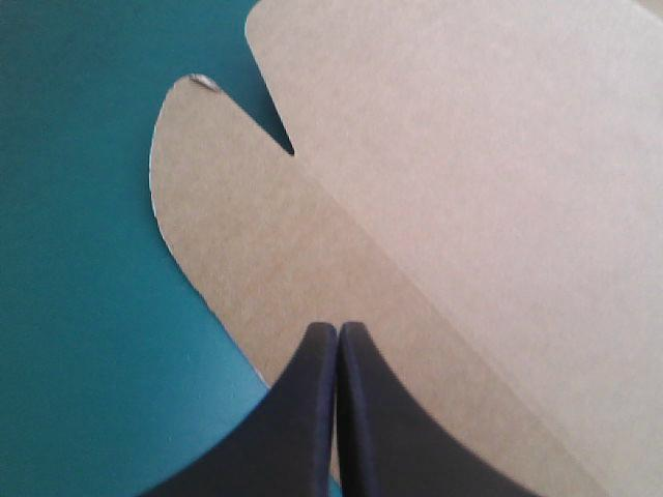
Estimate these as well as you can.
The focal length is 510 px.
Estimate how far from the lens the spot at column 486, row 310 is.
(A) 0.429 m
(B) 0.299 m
(B)
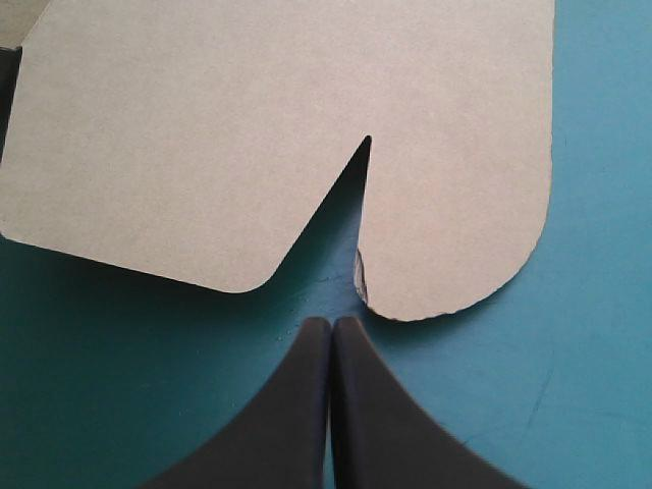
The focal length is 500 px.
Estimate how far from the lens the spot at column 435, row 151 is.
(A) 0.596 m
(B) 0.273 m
(B)
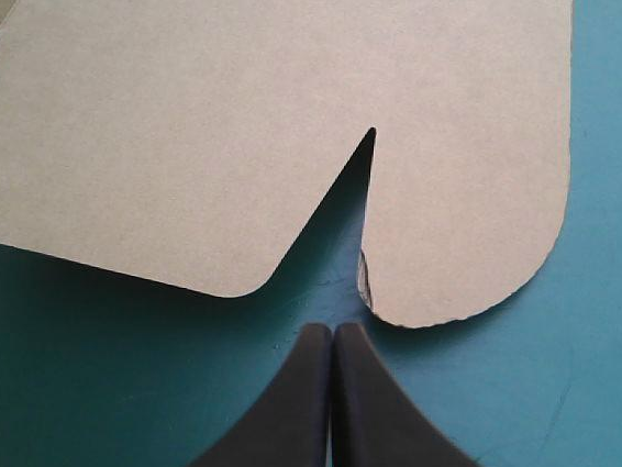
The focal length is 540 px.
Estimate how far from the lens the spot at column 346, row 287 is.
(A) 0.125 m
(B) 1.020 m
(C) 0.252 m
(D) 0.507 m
(C)
